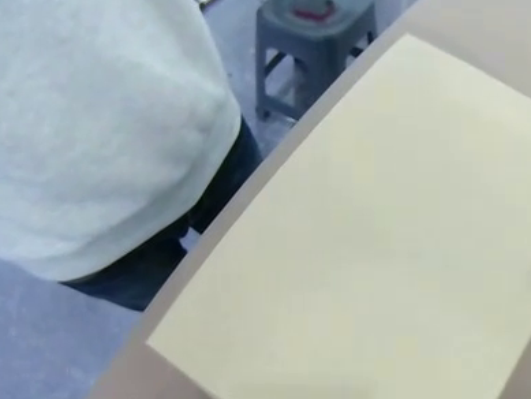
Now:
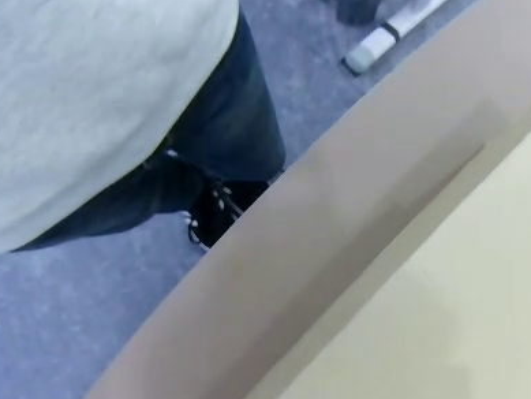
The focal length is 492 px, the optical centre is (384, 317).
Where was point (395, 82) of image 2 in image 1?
[331, 92]
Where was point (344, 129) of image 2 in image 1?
[306, 121]
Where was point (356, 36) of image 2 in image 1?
hidden
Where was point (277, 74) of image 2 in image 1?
hidden
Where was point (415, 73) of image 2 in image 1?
[342, 85]
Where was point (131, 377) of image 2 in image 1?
[187, 279]
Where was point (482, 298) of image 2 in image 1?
[373, 126]
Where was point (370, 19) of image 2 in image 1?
hidden
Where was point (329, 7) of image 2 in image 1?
hidden
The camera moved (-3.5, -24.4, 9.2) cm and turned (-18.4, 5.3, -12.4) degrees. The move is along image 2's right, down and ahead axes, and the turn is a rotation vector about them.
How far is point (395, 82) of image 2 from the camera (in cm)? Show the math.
Match in image 1: (331, 92)
Lens distortion: too large to triangulate
Depth by eye ≈ 29.3 cm
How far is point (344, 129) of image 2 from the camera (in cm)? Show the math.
Match in image 1: (306, 121)
Lens distortion: too large to triangulate
Depth by eye ≈ 29.0 cm
